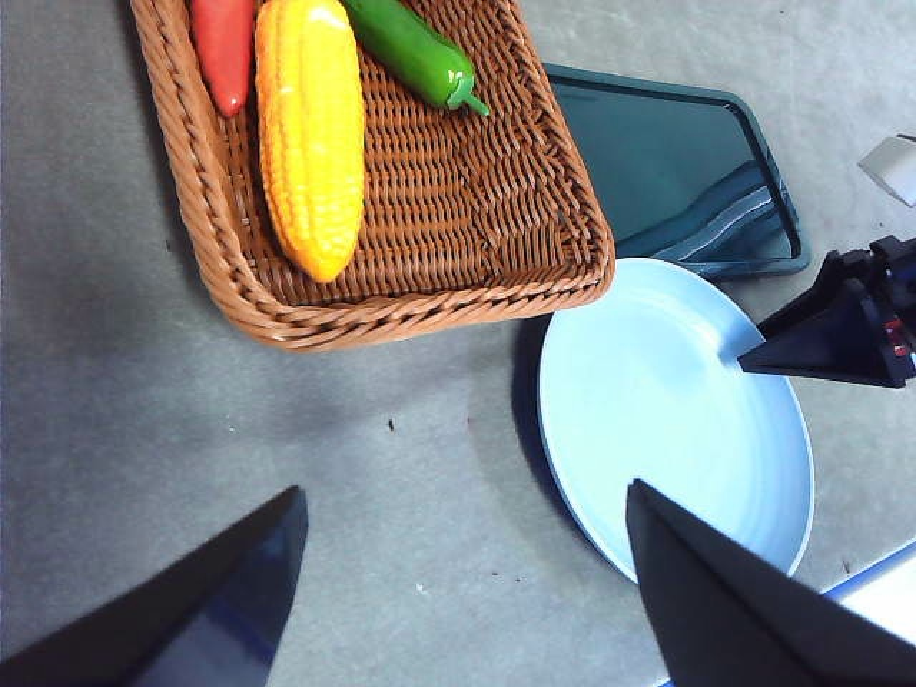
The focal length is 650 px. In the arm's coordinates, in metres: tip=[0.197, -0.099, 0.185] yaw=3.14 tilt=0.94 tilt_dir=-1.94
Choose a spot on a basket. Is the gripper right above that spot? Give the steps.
Basket: pixel (473, 244)
Spot straight below the gripper: (283, 603)
Gap right in the image: about 0.073 m
Gap up in the image: about 0.183 m
Image right, in the arm's axes = (cos(yaw), sin(yaw)) = (cos(3.14), sin(3.14)) = (-1.000, 0.002)
Image up, in the arm's axes = (-sin(yaw), cos(yaw)) = (-0.002, -1.000)
Move = gap right * image right + gap up * image up = 0.073 * (-1.000, 0.002) + 0.183 * (-0.002, -1.000) = (-0.073, -0.183) m
Target = tip + move = (0.197, -0.099) + (-0.073, -0.183) = (0.124, -0.282) m
Length of the move = sqrt((-0.073)^2 + (-0.183)^2) = 0.197 m
Lined up (within 0.02 m)? 0.197 >= 0.02, so no
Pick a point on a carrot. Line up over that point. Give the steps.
Carrot: pixel (223, 49)
Spot straight below the gripper: (283, 603)
Gap right in the image: about -0.066 m
Gap up in the image: about 0.222 m
Image right, in the arm's axes = (cos(yaw), sin(yaw)) = (cos(3.14), sin(3.14)) = (-1.000, 0.002)
Image up, in the arm's axes = (-sin(yaw), cos(yaw)) = (-0.002, -1.000)
Move = gap right * image right + gap up * image up = -0.066 * (-1.000, 0.002) + 0.222 * (-0.002, -1.000) = (0.066, -0.222) m
Target = tip + move = (0.197, -0.099) + (0.066, -0.222) = (0.263, -0.321) m
Length of the move = sqrt(0.066^2 + (-0.222)^2) = 0.232 m
Lined up to begin with (within 0.02 m)? 0.232 >= 0.02, so no
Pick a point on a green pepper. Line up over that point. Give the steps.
Green pepper: pixel (411, 49)
Spot straight below the gripper: (283, 603)
Gap right in the image: about 0.020 m
Gap up in the image: about 0.266 m
Image right, in the arm's axes = (cos(yaw), sin(yaw)) = (cos(3.14), sin(3.14)) = (-1.000, 0.002)
Image up, in the arm's axes = (-sin(yaw), cos(yaw)) = (-0.002, -1.000)
Move = gap right * image right + gap up * image up = 0.020 * (-1.000, 0.002) + 0.266 * (-0.002, -1.000) = (-0.021, -0.266) m
Target = tip + move = (0.197, -0.099) + (-0.021, -0.266) = (0.176, -0.365) m
Length of the move = sqrt((-0.021)^2 + (-0.266)^2) = 0.267 m
Lined up to begin with (within 0.02 m)? 0.267 >= 0.02, so no
